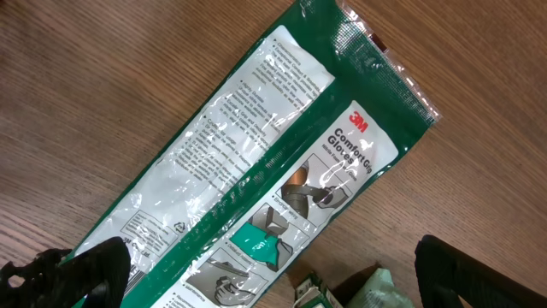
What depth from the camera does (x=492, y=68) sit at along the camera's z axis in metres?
0.223

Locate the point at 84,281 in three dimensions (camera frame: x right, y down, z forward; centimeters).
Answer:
(-4.7, 3.1, 6.7)

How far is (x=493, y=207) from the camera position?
0.252 metres

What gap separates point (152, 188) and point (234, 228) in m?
0.063

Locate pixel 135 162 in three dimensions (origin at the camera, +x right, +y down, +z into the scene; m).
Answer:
(-0.099, 0.005, 0.197)

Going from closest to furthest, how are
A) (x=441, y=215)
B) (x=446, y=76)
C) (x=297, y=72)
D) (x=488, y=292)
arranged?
(x=488, y=292) < (x=297, y=72) < (x=446, y=76) < (x=441, y=215)

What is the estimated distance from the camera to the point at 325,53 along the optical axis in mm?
192

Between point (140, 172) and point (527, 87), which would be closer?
point (140, 172)

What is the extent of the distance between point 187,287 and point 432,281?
0.178 meters

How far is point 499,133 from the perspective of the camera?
0.775 ft

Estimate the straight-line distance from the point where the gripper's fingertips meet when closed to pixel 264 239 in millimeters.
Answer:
111

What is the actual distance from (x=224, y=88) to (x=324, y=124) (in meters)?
0.072

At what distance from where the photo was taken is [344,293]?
248 millimetres

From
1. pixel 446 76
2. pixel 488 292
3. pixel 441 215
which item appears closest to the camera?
pixel 488 292

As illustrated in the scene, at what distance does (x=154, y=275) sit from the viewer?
20.1 centimetres

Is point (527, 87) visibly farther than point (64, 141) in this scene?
Yes

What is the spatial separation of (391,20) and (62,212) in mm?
276

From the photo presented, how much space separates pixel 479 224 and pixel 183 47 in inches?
11.53

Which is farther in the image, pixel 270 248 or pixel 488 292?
pixel 270 248

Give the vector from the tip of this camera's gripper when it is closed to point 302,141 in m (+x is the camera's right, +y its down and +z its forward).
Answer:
(0.020, -0.043, 0.097)

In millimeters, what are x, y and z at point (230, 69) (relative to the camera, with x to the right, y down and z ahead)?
(-31, -59, 194)

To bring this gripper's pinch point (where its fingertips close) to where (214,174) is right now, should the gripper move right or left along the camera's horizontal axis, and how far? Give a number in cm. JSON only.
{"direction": "left", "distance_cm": 4.0}

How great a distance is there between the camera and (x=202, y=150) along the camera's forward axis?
188 millimetres

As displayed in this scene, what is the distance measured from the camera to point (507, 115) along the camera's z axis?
0.767 ft

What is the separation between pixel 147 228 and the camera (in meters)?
0.194

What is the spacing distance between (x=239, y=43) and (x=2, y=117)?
162 millimetres

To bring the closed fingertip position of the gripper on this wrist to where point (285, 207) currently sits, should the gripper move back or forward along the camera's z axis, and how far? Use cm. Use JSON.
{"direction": "forward", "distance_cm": 10.4}
